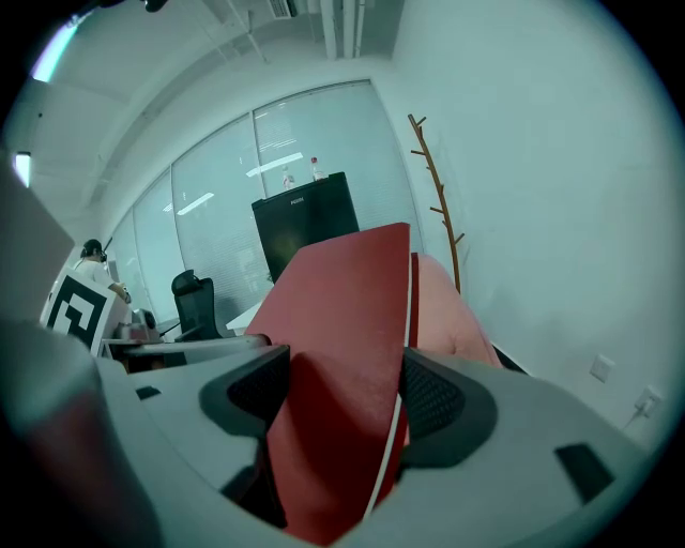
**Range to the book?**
8.4 centimeters.

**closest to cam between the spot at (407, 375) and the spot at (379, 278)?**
The spot at (407, 375).

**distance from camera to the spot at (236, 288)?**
122.9 centimeters.

